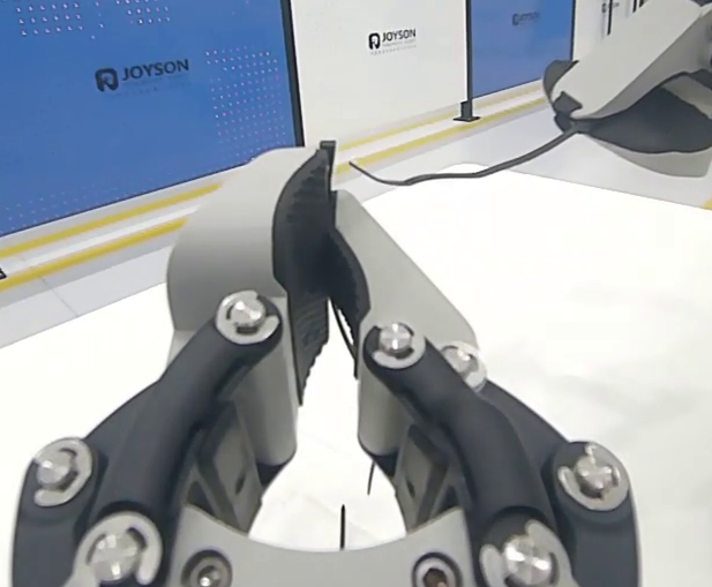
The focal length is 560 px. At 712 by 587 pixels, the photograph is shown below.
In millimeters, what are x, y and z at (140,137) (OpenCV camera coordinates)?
(-848, -604, 2054)

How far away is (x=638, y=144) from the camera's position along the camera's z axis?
0.17 metres

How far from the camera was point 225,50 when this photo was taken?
2141 mm

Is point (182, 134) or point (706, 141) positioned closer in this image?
point (706, 141)

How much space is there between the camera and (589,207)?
615 mm

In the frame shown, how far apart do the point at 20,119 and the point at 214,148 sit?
0.78 meters

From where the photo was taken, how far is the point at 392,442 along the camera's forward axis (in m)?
0.09

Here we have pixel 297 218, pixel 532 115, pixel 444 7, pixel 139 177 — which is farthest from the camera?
pixel 532 115

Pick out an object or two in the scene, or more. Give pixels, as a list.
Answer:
- black zip tie [455,175]

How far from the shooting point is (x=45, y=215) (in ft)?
6.39

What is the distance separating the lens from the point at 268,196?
0.10m

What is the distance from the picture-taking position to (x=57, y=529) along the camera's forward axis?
6.9 cm

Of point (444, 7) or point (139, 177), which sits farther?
point (444, 7)

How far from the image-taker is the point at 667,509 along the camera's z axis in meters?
0.29

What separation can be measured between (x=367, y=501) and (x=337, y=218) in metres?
0.22

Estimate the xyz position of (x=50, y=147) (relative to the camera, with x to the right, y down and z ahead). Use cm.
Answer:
(-110.2, -51.5, 184.8)

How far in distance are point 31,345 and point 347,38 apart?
2534 mm

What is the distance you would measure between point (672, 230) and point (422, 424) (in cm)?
56.4
